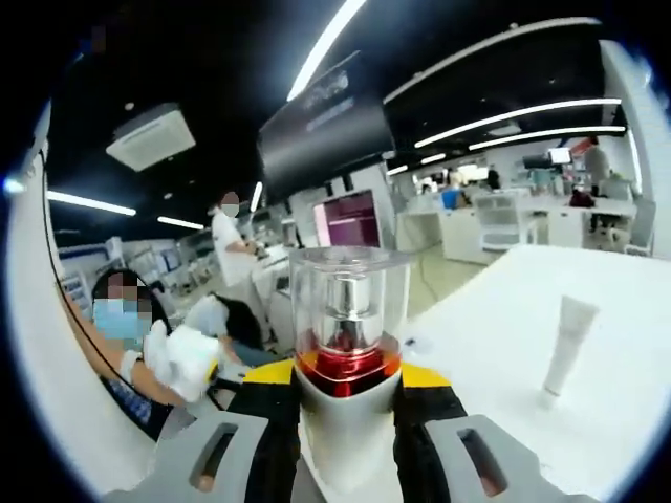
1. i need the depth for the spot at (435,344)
46.1 centimeters
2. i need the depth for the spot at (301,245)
151.9 centimeters
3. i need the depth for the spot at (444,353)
42.1 centimeters
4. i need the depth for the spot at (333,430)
7.6 centimeters
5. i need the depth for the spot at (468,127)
358.2 centimeters
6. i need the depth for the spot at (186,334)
15.7 centimeters
